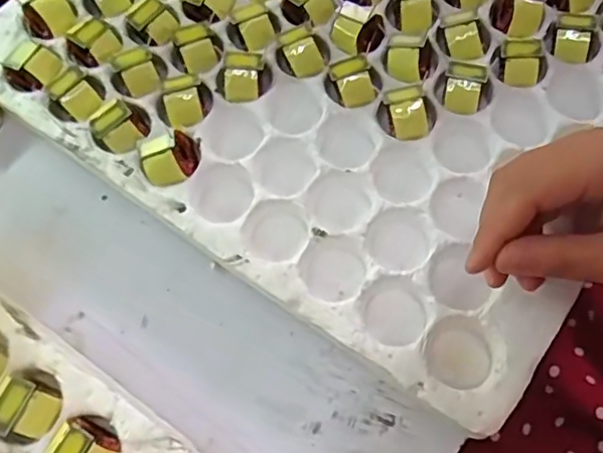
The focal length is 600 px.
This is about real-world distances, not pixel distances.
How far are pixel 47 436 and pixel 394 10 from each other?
0.989 ft

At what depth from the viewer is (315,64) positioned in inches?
13.66

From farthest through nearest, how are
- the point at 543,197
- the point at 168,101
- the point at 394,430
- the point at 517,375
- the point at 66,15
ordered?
the point at 66,15 → the point at 168,101 → the point at 394,430 → the point at 517,375 → the point at 543,197

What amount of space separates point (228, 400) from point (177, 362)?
0.034 m

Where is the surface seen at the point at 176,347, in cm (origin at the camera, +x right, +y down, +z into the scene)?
(-6.6, 6.5, 33.6)

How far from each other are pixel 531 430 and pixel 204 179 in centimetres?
28.7

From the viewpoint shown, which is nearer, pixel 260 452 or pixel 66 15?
pixel 260 452

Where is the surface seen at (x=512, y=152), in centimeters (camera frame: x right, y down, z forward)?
(11.9, -4.1, 32.2)

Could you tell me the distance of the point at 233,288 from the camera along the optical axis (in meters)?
0.341

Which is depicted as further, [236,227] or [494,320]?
[236,227]

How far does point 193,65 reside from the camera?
14.18 inches

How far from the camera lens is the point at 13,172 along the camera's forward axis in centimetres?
38.3

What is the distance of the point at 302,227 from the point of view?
0.340 metres

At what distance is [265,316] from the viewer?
1.100 ft

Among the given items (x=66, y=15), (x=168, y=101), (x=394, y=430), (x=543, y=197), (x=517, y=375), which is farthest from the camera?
(x=66, y=15)

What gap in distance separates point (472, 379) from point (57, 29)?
0.318 metres

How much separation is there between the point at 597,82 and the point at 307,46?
17.2cm

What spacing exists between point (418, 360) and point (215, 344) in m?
0.111

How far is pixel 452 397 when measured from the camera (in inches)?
11.14

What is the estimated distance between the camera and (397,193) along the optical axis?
0.350 meters

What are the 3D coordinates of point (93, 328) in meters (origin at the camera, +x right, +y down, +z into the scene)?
(-0.114, 0.055, 0.346)

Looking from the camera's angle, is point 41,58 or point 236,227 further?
point 41,58

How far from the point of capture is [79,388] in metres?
0.304
